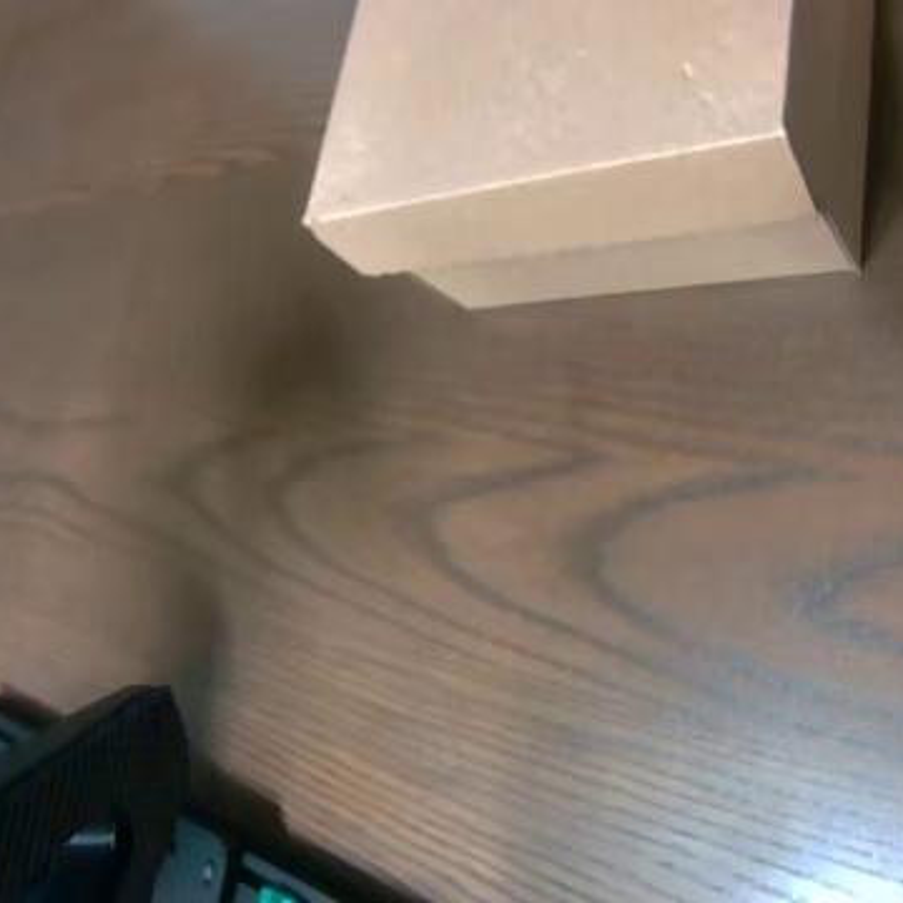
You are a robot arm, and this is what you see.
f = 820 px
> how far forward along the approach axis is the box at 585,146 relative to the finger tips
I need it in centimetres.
About 20.0 centimetres.
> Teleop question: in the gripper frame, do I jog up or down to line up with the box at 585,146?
Up.
